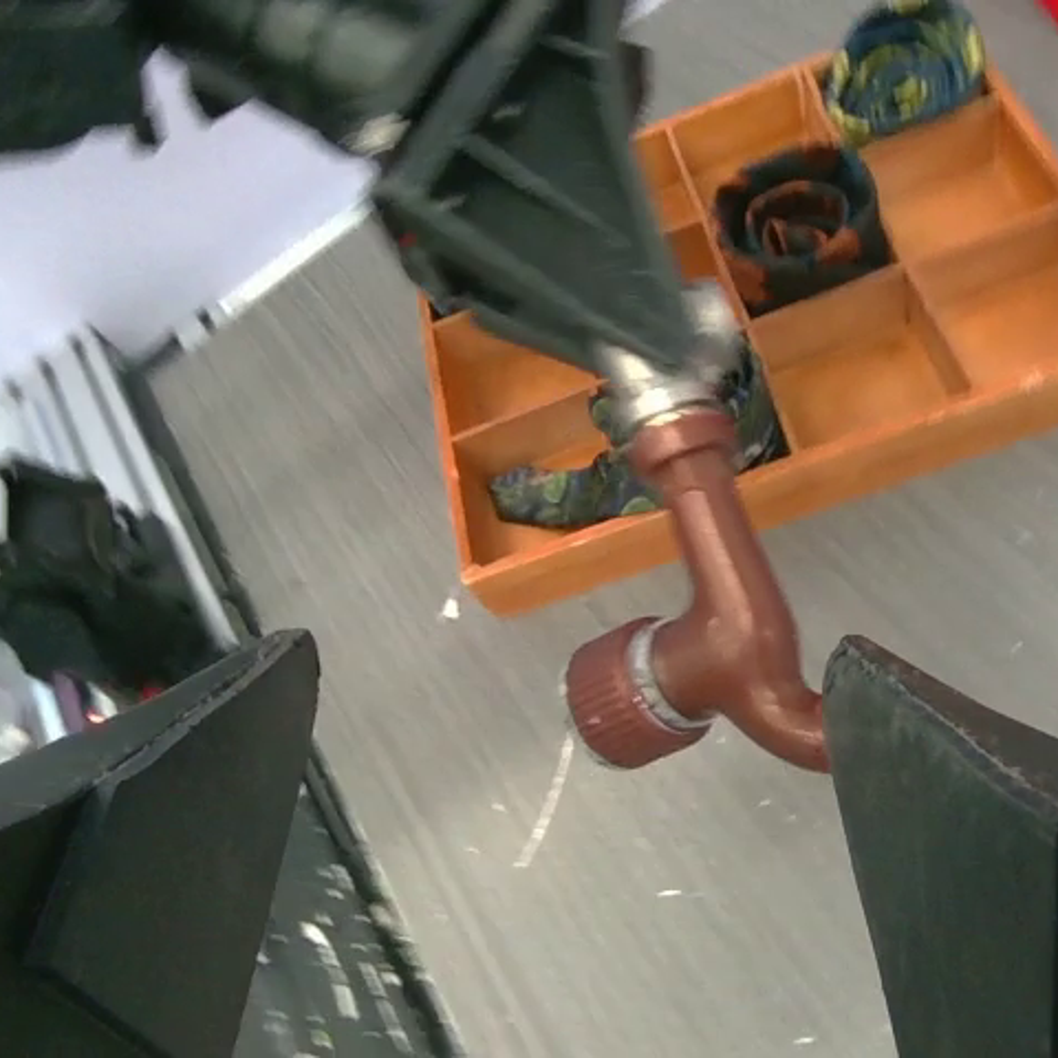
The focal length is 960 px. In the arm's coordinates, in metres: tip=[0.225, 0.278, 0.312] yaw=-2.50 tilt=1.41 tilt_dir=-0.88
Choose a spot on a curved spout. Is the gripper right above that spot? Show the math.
Curved spout: at (699, 666)
Spot straight below the gripper: (807, 925)
Error right in the picture ≈ 0.005 m, ignoring height (the point only appears left of the landing spot because of the viewpoint)
Error up in the picture ≈ 0.030 m
Picture right, in the arm's axes = (cos(yaw), sin(yaw)) = (cos(-2.50), sin(-2.50)) = (-0.801, -0.598)
Picture up, in the arm's axes = (-sin(yaw), cos(yaw)) = (0.598, -0.801)
Move = error right · picture right + error up · picture up = 0.005 · (-0.801, -0.598) + 0.030 · (0.598, -0.801) = (0.014, -0.027) m
Target = tip + move = (0.225, 0.278) + (0.014, -0.027) = (0.239, 0.251) m
Length of the move = √(0.014² + (-0.027)²) = 0.030 m
Lined up (within 0.02 m)? 0.030 ≥ 0.02, so no
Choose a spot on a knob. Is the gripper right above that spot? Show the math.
Knob: at (629, 726)
Spot straight below the gripper: (807, 925)
Error right in the picture ≈ -0.018 m
Error up in the picture ≈ 0.023 m
Picture right, in the arm's axes = (cos(yaw), sin(yaw)) = (cos(-2.50), sin(-2.50)) = (-0.801, -0.598)
Picture up, in the arm's axes = (-sin(yaw), cos(yaw)) = (0.598, -0.801)
Move = error right · picture right + error up · picture up = -0.018 · (-0.801, -0.598) + 0.023 · (0.598, -0.801) = (0.028, -0.008) m
Target = tip + move = (0.225, 0.278) + (0.028, -0.008) = (0.253, 0.270) m
Length of the move = √(0.028² + (-0.008)²) = 0.029 m
Lined up (within 0.02 m)? 0.029 ≥ 0.02, so no
